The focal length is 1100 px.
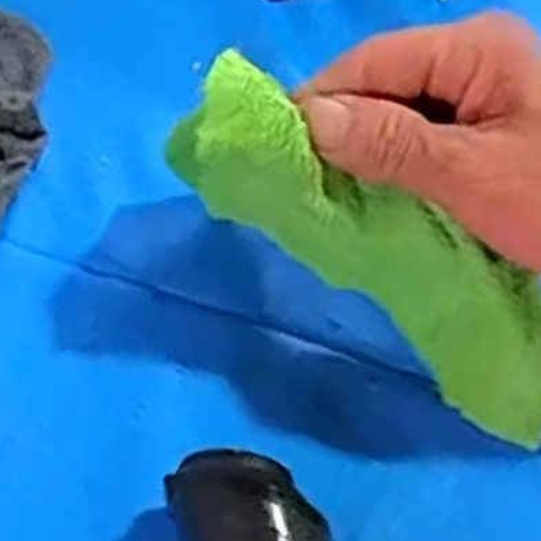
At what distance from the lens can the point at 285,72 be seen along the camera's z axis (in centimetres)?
45.9

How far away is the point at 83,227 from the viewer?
16.32 inches

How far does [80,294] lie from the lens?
15.70 inches

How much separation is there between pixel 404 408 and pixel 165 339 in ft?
0.287

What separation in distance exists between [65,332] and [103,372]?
0.021m

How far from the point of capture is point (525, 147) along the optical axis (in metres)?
0.305

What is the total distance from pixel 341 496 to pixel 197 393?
0.061m

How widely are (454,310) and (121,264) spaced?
12.8cm

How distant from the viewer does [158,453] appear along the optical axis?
36.7 centimetres

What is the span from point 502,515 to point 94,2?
27.6 cm

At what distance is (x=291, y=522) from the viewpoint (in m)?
0.313

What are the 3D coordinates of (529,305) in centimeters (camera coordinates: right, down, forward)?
(8.2, 1.1, 34.1)

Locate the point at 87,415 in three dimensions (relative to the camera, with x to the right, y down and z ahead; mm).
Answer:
(-62, 49, 376)

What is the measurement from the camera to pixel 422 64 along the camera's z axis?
1.069ft

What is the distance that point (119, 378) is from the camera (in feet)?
1.252

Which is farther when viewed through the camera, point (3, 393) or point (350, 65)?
point (3, 393)

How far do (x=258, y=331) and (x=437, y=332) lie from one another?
0.222ft

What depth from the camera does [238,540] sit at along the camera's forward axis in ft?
1.029

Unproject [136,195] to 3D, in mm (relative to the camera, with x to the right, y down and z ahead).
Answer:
(-51, -28, 422)
